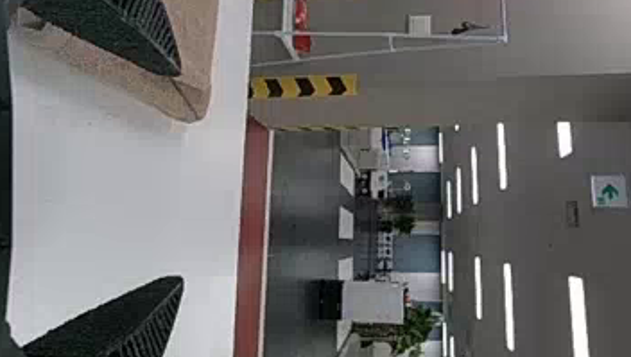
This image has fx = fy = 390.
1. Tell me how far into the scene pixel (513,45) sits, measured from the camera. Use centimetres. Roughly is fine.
207 cm
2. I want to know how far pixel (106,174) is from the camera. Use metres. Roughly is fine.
0.35 m
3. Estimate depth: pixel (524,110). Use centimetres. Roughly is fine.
249 cm
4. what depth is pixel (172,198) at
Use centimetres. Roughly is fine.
44 cm
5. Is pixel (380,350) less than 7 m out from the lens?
no
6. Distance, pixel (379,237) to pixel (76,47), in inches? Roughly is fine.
538 in
